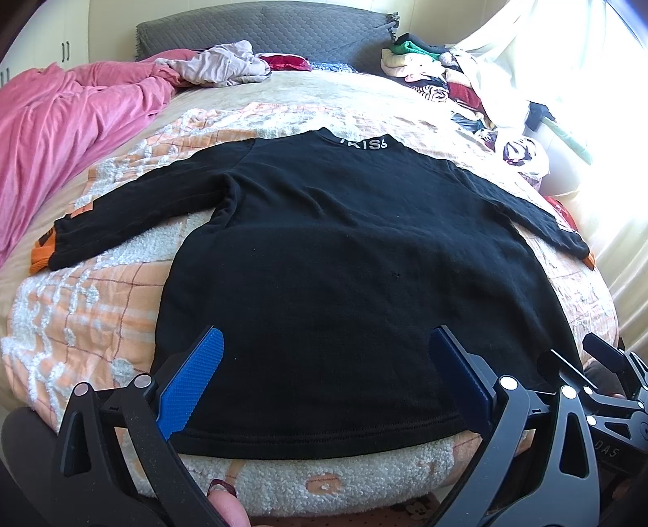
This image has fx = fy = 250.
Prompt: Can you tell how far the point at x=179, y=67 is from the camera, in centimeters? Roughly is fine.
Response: Approx. 71 centimeters.

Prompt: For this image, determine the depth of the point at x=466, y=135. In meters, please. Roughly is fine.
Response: Approx. 0.65 meters.

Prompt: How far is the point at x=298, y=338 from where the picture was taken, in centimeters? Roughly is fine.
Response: Approx. 17 centimeters.

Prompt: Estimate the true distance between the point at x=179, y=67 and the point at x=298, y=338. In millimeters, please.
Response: Approx. 1202 millimeters.

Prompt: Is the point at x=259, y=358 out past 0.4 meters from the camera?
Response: No.

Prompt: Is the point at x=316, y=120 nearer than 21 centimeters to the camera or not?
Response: No.

